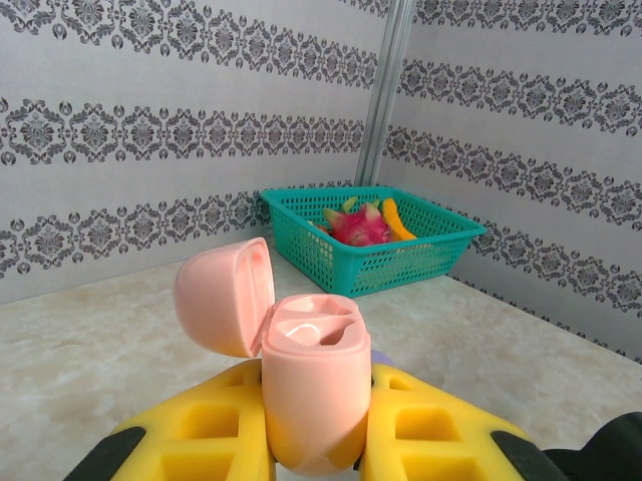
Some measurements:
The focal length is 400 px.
[request] Pick the lid as your reference: is the teal basket at (348, 271) to the left or to the right in the frame? Return JSON.
[reply] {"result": "right"}
[request] In terms of width, is the lid larger than 2.2 inches? Return JSON.
[reply] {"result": false}
[request] How far should the pink case at (313, 338) move left/right, up/down and forward/back, in the camera's frame, to reach where the lid at (224, 288) is? [inches] Positive means right and down and forward. Return JSON.
[reply] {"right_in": -0.7, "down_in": -0.4, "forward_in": 0.0}
[request] Does sliding the lid across to the teal basket at (348, 271) bring it closer to the camera or take it farther from the camera? Return JSON.
[reply] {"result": "farther"}
